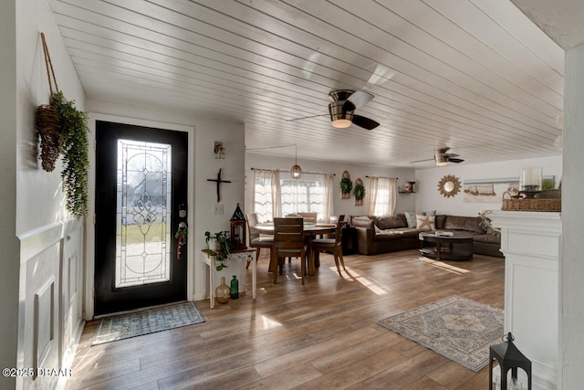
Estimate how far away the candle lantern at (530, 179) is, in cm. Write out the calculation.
Edges: (531, 167), (531, 191)
True size ≈ 16.6 cm
Size in the image = 191 - 167 = 24 px
Focal length ≈ 270 px
Depth = focal length × true size / size in the image = 270 × 16.6 / 24 = 186.8 cm
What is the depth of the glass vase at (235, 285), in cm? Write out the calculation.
Edges: (234, 275), (234, 299)
True size ≈ 31.3 cm
Size in the image = 299 - 275 = 24 px
Depth = focal length × true size / size in the image = 270 × 31.3 / 24 = 352.1 cm
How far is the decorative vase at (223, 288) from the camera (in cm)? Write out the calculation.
Edges: (222, 276), (222, 304)
True size ≈ 33.0 cm
Size in the image = 304 - 276 = 28 px
Depth = focal length × true size / size in the image = 270 × 33.0 / 28 = 318.2 cm
